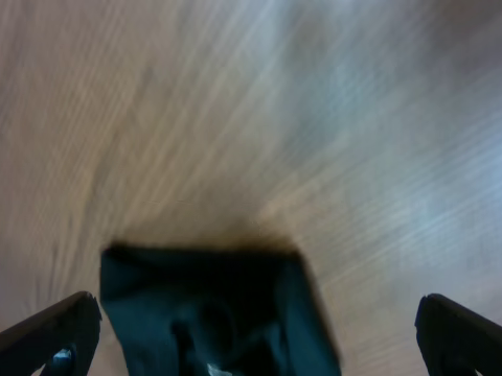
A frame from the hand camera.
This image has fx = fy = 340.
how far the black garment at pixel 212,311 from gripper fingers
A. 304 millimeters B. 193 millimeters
B. 193 millimeters
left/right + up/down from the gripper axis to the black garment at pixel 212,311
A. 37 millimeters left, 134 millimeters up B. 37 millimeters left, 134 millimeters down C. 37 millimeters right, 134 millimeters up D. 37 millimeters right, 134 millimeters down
B. 37 millimeters left, 134 millimeters down
